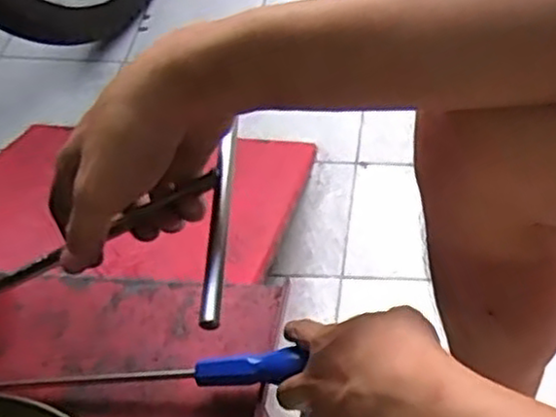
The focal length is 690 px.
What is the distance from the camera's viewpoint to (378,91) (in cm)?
34.6

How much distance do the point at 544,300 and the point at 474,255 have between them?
7.6cm

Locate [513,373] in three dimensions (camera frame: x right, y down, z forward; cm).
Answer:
(19.0, 13.4, 52.7)

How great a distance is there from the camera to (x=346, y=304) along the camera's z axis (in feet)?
2.961

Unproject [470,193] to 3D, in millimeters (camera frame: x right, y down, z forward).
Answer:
(120, -9, 414)

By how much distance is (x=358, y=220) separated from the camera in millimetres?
951

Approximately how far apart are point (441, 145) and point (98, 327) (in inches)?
11.63

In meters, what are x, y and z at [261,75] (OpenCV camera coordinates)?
(-0.004, -0.064, 0.354)

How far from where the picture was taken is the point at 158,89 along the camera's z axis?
1.151 feet

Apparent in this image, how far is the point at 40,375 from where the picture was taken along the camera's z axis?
0.541 metres

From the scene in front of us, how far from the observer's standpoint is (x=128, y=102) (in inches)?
13.98

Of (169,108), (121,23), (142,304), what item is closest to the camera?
(169,108)

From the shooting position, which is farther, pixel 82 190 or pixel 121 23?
pixel 121 23

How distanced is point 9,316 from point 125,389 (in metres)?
0.113

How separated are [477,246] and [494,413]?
0.620ft

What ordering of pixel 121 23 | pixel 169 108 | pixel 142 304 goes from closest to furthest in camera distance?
pixel 169 108 → pixel 142 304 → pixel 121 23

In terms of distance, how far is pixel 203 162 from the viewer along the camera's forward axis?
1.409ft

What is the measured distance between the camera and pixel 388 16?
12.96 inches

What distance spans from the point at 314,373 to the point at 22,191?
652mm

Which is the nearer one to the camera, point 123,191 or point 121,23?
point 123,191

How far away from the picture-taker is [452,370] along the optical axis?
0.293 metres

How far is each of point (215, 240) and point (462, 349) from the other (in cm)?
26.2

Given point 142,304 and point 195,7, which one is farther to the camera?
point 195,7
